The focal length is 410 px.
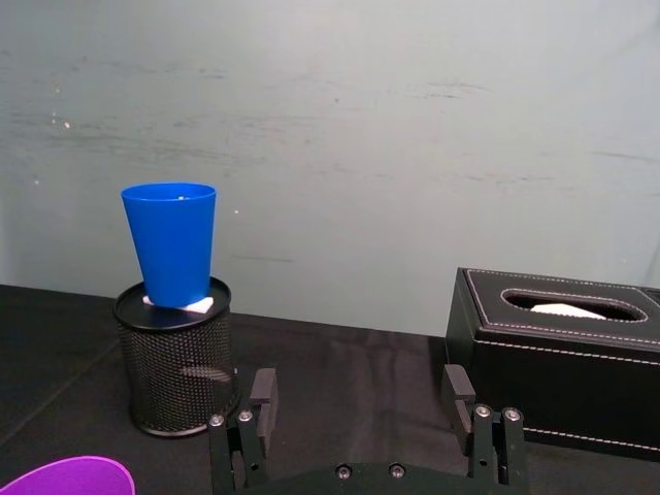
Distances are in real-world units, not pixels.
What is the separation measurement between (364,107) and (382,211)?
7.10 inches

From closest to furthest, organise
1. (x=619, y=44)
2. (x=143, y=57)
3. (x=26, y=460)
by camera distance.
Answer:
(x=26, y=460), (x=619, y=44), (x=143, y=57)

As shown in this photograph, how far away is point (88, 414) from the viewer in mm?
320

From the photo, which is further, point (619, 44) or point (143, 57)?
point (143, 57)

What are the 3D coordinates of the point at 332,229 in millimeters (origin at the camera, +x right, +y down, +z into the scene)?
(6, -34, 749)

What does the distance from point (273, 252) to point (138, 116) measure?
34.4 cm

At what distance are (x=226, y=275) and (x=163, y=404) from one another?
1.732ft

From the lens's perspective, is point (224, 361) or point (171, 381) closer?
point (171, 381)

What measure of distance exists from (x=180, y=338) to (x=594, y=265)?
2.362 ft

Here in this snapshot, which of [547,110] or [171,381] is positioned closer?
[171,381]

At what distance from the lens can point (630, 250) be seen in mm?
696

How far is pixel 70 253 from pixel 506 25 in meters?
0.908

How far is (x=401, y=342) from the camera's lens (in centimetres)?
44.1

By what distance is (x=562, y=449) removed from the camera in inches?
12.36

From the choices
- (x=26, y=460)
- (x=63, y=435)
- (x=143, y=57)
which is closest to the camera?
(x=26, y=460)

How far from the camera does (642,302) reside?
34.9 centimetres

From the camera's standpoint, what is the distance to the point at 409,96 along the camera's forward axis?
0.659 m

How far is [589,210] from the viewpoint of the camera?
2.242 ft

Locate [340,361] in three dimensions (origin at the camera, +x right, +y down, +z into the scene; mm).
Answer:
(12, 113, 406)

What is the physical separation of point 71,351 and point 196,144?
0.438 m

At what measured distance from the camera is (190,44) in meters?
0.674

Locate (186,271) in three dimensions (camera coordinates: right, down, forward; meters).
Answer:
(-0.099, 0.016, 0.281)

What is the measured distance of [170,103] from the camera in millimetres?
710
